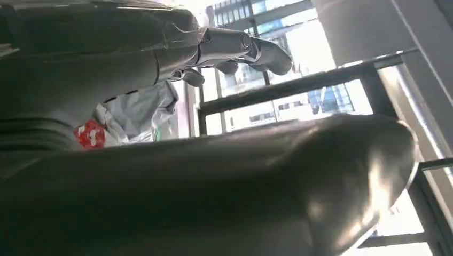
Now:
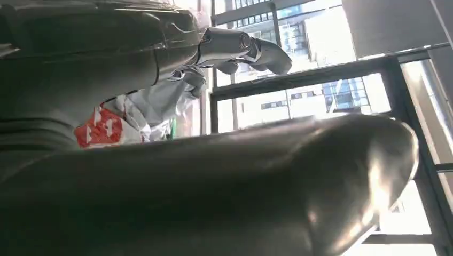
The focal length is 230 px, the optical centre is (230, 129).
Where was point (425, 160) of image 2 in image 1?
hidden
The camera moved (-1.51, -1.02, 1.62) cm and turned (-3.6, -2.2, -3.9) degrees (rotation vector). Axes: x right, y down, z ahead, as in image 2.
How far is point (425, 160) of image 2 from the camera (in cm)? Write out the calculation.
Same point in image 1: hidden, so can't triangulate
Depth ≈ 163.3 cm
